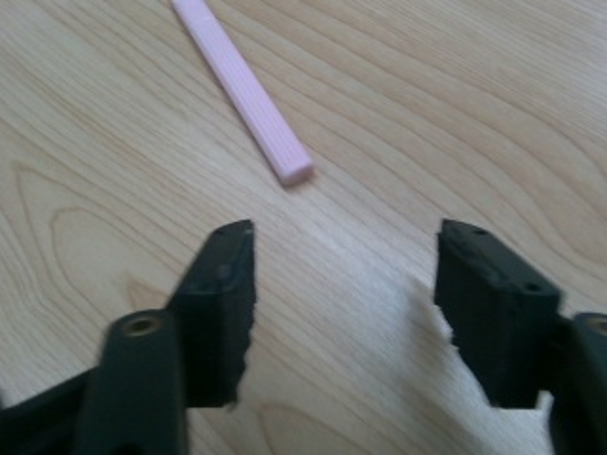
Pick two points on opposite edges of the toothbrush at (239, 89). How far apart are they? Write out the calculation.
Actual size ≈ 1.3 cm
Edge pixels: (227, 97), (256, 79)
Size in pixels = √((256 − 227)² + (97 − 79)²) = 34 px
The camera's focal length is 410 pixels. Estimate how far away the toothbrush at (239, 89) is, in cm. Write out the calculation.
Depth = focal length × actual size ÷ size in pixels = 410 × 1.3 ÷ 34 = 15.7 cm
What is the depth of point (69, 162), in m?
0.15
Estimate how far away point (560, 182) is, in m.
0.14
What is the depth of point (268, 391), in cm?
11.7
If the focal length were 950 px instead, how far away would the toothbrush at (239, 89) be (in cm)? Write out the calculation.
Depth = focal length × actual size ÷ size in pixels = 950 × 1.3 ÷ 34 = 36.3 cm
